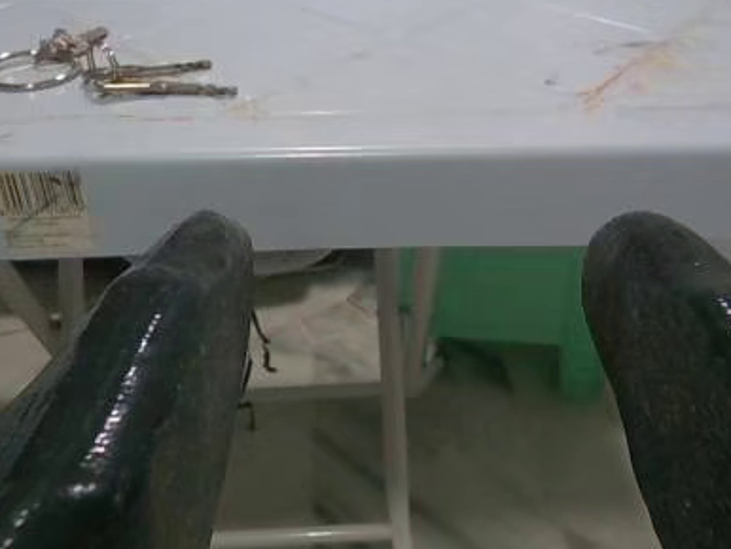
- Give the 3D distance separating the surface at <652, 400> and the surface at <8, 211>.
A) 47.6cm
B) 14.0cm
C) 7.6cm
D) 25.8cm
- D)
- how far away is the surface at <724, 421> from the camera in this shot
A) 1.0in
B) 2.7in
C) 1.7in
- B)
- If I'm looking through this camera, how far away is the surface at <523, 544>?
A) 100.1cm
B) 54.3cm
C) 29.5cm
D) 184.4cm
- A)
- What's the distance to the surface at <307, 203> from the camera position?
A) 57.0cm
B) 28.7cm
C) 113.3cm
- B)
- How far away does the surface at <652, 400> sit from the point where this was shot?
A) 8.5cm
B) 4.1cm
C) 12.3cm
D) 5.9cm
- A)
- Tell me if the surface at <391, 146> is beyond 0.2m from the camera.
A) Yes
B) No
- A)
